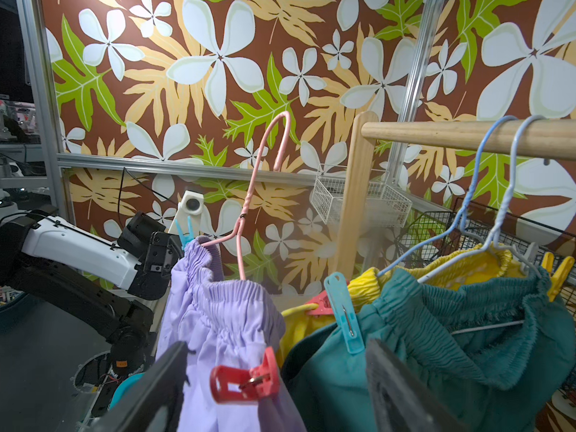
Depth estimate for the red clothespin @ x=319, y=309, please. Report lengths in centimetres.
22.9
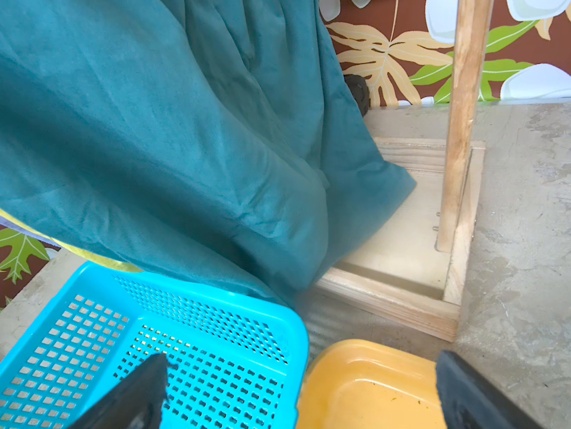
Depth estimate for the blue basket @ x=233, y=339, please. Report lengths in centimetres.
32.3
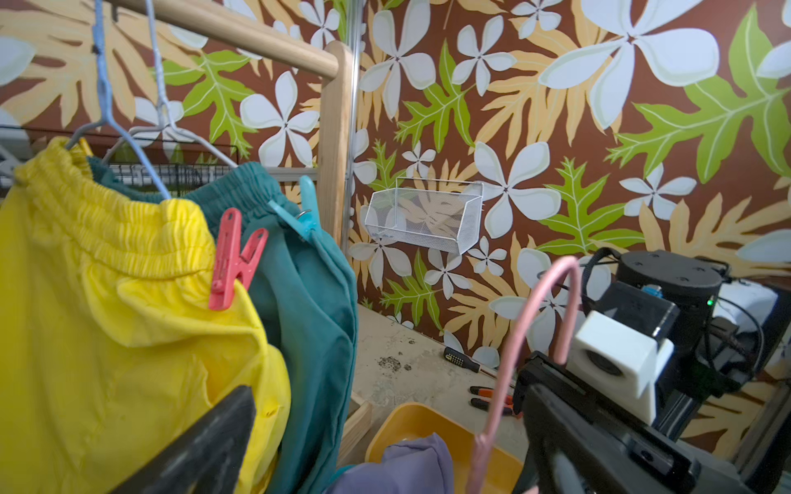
Depth estimate for the light blue clothespin @ x=306, y=223, please. Report lengths in centimetres.
19.4
